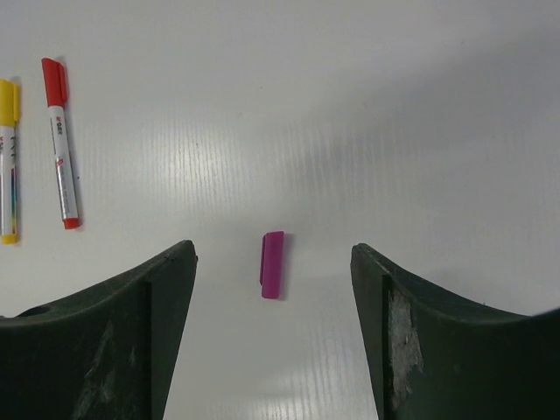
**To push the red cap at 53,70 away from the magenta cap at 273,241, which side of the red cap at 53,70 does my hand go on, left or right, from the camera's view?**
right

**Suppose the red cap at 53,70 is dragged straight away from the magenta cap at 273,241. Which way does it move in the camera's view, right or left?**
left

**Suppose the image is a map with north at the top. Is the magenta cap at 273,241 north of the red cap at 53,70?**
no

